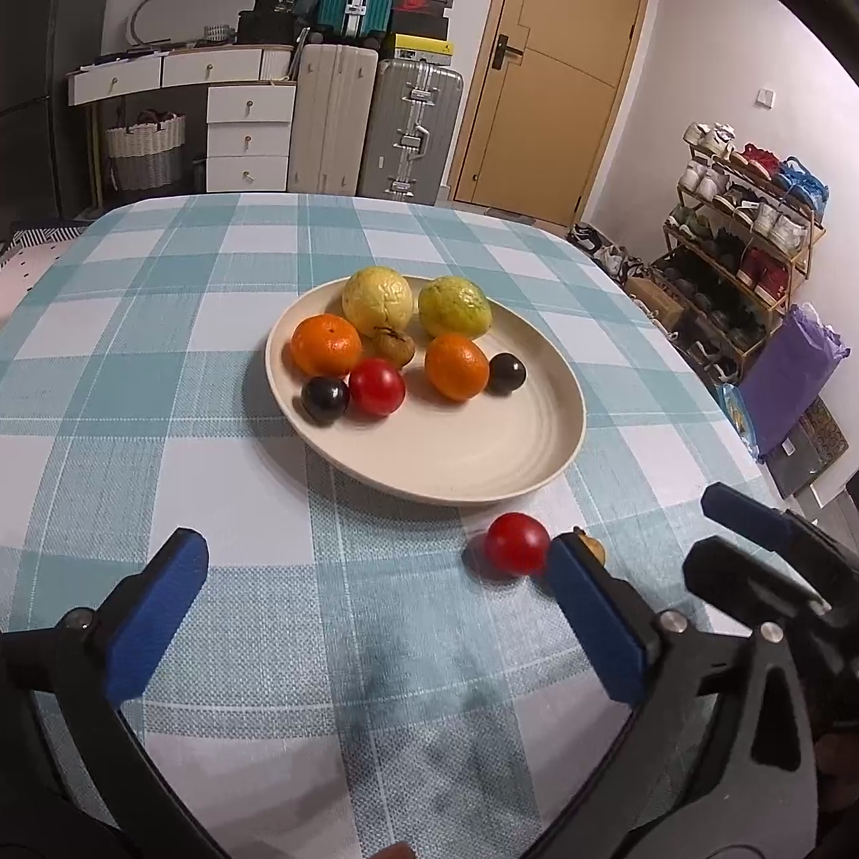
Is the yellow-green fruit at (378,297) narrow enough for the robot's fingers, which open to 1 in? Yes or no?
=> no
The teal check cloth at (348,695) is where the plate at (488,450) has to end up. Which way does it move, left or right?
=> left
Is the teal check cloth at (348,695) farther from the camera or closer to it than the plate at (488,450)?
=> closer
the move from the plate at (488,450) to the yellow-green fruit at (378,297) in camera left/right, up/down, forward/back?
=> left by 3 in / up by 4 in / forward by 1 in
Express, in the camera's frame, the shift needed to bring the brown fruit at (393,345) to the location of the plate at (488,450): left/right, up/down, forward/back.
=> right by 2 in / down by 3 in / back by 1 in
To get to the plate at (488,450), what vertical direction in the photo does the teal check cloth at (348,695) need to move in?
=> up
